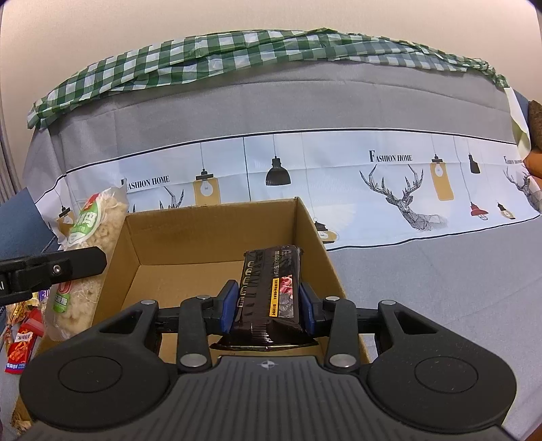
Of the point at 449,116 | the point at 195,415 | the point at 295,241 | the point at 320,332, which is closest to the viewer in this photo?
the point at 195,415

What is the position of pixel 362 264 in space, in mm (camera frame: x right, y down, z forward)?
(165, 63, 420)

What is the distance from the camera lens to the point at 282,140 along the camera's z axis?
0.562 m

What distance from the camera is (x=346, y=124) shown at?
0.561 m

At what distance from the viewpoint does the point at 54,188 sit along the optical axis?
461 mm

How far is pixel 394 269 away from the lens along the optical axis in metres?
0.397

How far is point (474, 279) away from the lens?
34.5cm

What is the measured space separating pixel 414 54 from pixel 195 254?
2.568 feet

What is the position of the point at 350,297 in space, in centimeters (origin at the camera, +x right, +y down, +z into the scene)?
(12.4, 10.5, 35.9)

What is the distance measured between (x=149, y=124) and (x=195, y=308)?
57.5 centimetres

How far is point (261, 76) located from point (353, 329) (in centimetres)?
58.6

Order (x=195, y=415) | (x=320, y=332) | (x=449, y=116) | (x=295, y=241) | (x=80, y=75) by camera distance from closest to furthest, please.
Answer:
(x=195, y=415)
(x=320, y=332)
(x=295, y=241)
(x=80, y=75)
(x=449, y=116)

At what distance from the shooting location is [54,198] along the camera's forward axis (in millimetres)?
454

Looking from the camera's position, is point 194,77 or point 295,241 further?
point 194,77

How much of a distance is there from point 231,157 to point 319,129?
0.219m

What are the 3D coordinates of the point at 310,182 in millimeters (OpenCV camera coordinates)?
(99, -106, 580)

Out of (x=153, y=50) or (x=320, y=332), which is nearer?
(x=320, y=332)

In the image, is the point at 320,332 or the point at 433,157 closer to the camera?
the point at 320,332

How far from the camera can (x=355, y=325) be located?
74mm

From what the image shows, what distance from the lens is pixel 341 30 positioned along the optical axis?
21.60 inches

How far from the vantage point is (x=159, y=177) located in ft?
1.844

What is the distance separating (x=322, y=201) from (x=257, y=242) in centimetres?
24.7

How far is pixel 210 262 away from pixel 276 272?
0.958 feet
